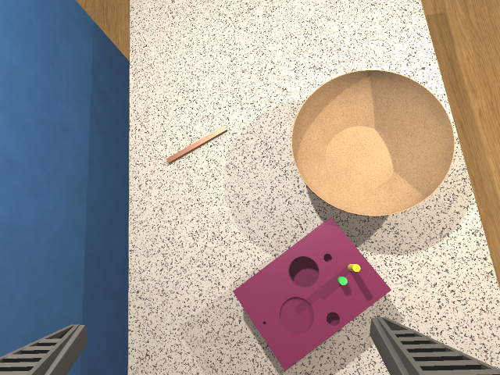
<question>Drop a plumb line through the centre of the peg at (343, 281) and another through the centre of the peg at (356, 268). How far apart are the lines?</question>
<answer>25 millimetres.</answer>
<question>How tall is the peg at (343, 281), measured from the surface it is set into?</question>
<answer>23 millimetres.</answer>
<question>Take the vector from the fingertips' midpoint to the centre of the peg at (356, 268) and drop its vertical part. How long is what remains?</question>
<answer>100 millimetres.</answer>
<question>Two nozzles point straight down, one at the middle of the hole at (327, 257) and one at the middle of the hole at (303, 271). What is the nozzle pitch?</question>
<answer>45 millimetres.</answer>
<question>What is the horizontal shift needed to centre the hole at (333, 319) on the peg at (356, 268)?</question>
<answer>83 millimetres.</answer>
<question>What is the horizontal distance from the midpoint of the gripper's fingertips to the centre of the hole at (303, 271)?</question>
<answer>28 millimetres.</answer>
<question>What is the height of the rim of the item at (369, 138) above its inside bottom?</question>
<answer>95 millimetres.</answer>
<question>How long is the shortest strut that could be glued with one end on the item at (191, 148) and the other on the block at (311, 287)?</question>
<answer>274 millimetres.</answer>
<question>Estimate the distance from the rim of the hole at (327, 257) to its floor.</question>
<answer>15 millimetres.</answer>
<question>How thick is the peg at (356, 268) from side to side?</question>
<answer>10 millimetres.</answer>
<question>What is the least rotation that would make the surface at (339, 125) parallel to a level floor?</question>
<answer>41 degrees.</answer>
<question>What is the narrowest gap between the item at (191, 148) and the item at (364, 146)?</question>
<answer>163 millimetres.</answer>
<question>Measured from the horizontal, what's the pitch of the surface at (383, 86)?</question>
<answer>66 degrees.</answer>
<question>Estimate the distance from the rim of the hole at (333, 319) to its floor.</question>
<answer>18 millimetres.</answer>
